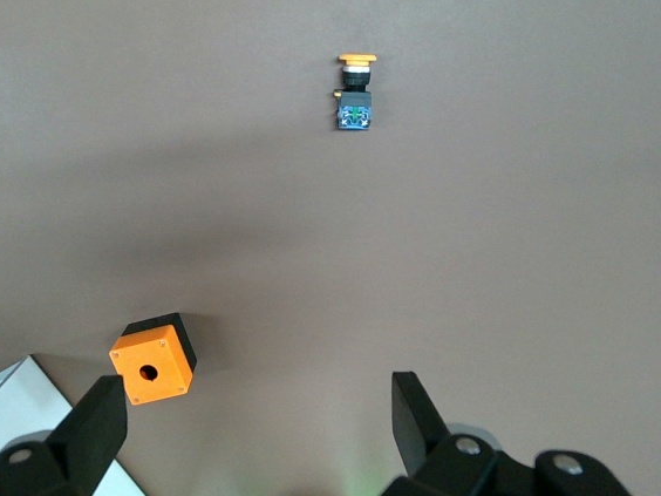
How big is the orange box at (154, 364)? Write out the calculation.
True size ≈ 9.6 cm
Edges: (144, 320), (162, 398)
Size in pixels = √((162 - 144)² + (398 - 320)²) = 80 px
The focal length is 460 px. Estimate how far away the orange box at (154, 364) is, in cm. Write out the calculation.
Distance from the camera = focal length · true size / size in pixels = 460 · 9.6 / 80 = 55.2 cm
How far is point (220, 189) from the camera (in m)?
0.531
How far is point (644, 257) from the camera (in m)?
0.548
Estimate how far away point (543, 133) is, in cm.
50.7
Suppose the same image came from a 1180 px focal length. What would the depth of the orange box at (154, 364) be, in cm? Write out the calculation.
Distance from the camera = focal length · true size / size in pixels = 1180 · 9.6 / 80 = 141.6 cm
